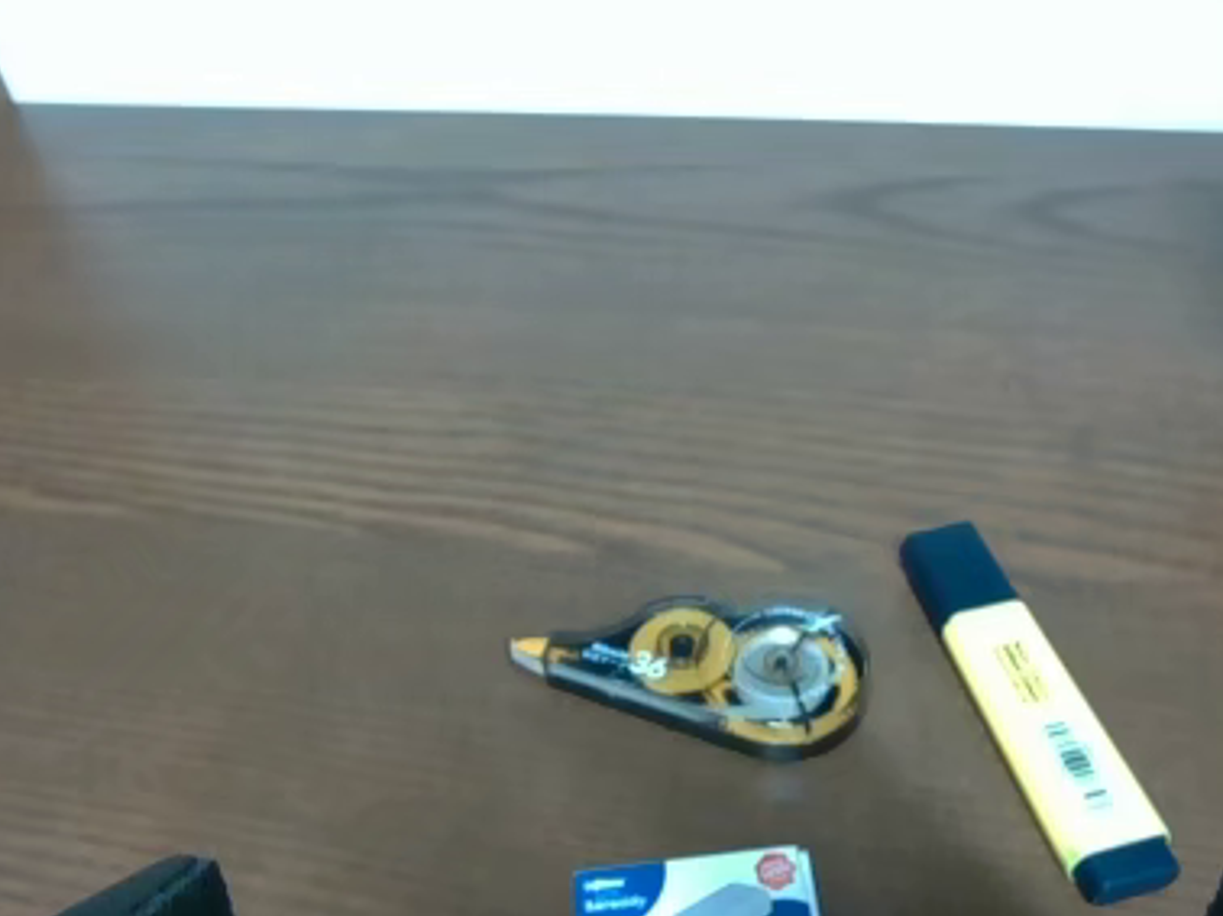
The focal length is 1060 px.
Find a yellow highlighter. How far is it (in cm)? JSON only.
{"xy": [1091, 804], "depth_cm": 24.3}
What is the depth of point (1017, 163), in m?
0.528
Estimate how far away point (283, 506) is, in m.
0.353
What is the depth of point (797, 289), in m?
0.445
